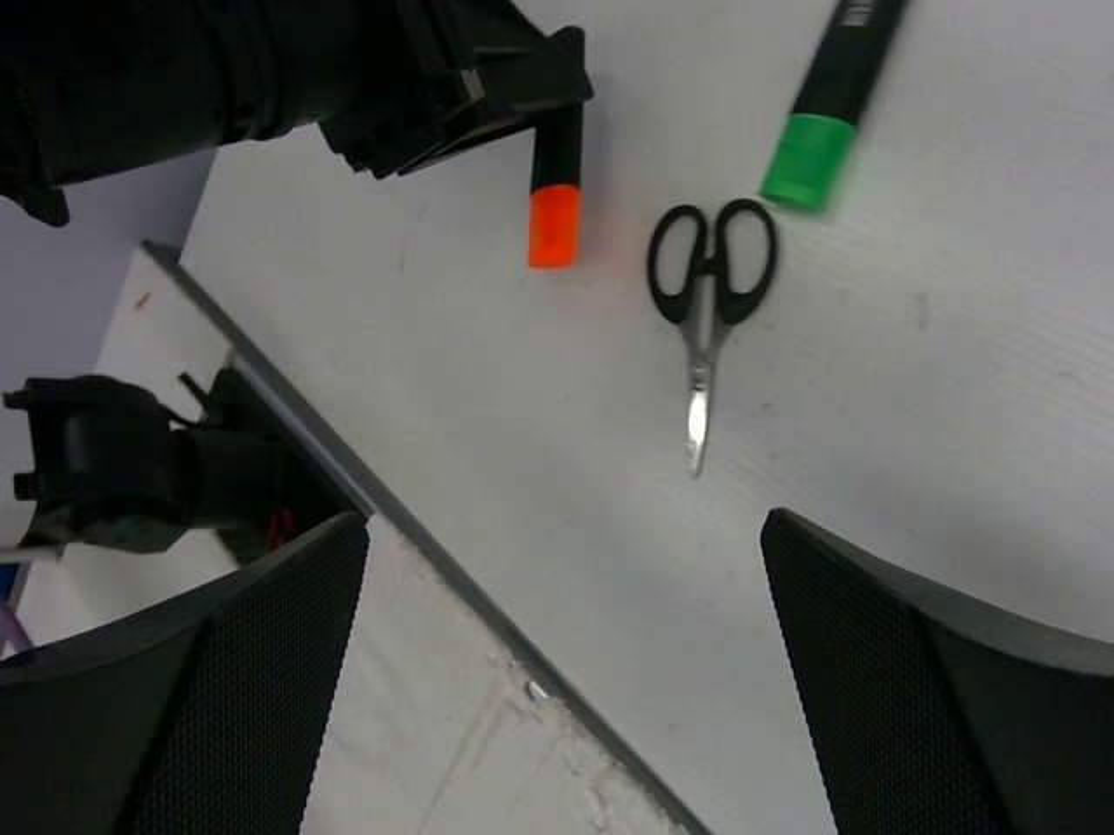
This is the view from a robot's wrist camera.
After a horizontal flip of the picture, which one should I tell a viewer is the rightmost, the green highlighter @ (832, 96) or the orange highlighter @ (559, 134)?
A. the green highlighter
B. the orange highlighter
B.
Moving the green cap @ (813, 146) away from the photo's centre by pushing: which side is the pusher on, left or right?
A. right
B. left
B.
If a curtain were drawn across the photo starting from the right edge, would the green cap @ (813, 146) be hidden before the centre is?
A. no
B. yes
B.
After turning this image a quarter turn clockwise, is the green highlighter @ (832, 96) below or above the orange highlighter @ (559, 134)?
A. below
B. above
A.
